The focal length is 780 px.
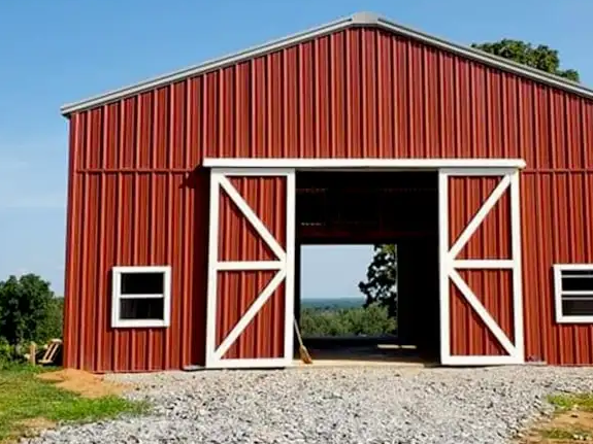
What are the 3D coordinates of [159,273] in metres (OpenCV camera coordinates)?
(-2.45, 0.92, 14.46)

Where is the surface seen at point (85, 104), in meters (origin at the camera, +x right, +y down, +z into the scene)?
(-3.84, -2.16, 14.66)

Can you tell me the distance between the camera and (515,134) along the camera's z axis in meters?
14.3

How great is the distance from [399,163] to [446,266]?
6.84 feet

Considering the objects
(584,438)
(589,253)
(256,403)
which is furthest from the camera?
(589,253)

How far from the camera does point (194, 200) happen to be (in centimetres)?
1456

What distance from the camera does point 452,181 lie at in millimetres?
14327

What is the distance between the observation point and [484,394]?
37.2ft

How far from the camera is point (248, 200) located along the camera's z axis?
14.4 meters

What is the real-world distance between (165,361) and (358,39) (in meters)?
6.87

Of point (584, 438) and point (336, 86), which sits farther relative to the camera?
point (336, 86)

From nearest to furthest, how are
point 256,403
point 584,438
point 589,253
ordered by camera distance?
point 584,438
point 256,403
point 589,253

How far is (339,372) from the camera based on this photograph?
13651 millimetres

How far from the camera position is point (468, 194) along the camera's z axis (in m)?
14.3

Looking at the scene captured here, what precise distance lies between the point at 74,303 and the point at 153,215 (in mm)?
2050

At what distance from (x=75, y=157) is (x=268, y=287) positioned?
4280mm

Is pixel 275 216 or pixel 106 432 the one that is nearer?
pixel 106 432

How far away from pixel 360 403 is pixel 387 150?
542 centimetres

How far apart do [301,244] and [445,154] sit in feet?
19.8

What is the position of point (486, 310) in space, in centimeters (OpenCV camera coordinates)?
(345, 162, 1400)

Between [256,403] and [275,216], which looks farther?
[275,216]

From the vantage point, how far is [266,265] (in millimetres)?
14273

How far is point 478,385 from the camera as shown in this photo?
1202cm
